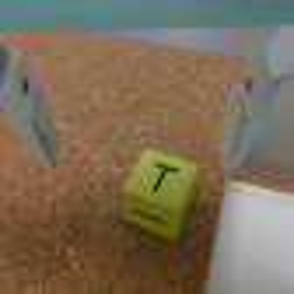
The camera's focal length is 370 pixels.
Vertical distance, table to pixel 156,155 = 3.3 cm
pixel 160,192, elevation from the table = 3.4 cm
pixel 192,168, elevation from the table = 3.4 cm
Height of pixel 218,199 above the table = 0.0 cm
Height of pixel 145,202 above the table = 2.9 cm
